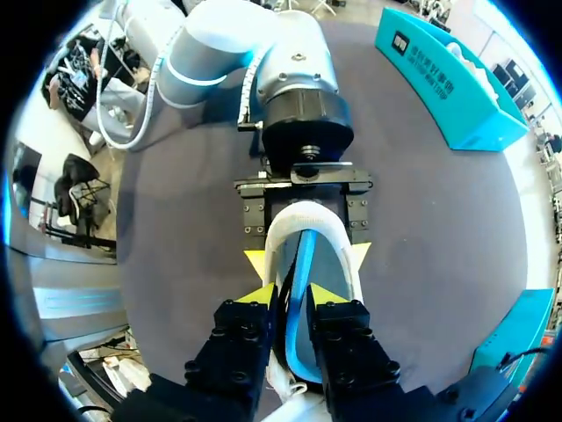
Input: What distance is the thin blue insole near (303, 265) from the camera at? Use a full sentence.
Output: The thin blue insole near (303, 265) has a depth from the camera of 0.108 m.
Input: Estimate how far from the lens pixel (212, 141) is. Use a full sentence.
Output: The distance from the camera to pixel (212, 141) comes out to 0.248 m.
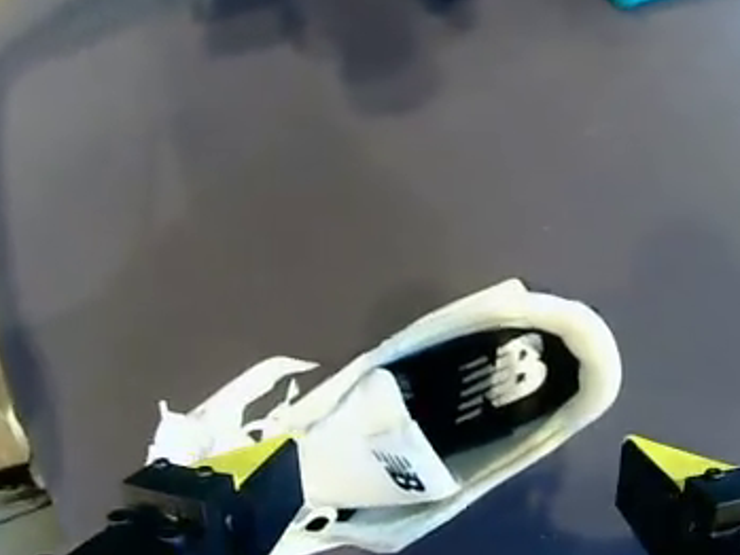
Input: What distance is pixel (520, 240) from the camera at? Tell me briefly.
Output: Pixel (520, 240) has a depth from the camera of 0.265 m.
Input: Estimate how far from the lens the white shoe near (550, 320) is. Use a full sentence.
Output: The distance from the camera to the white shoe near (550, 320) comes out to 0.161 m.
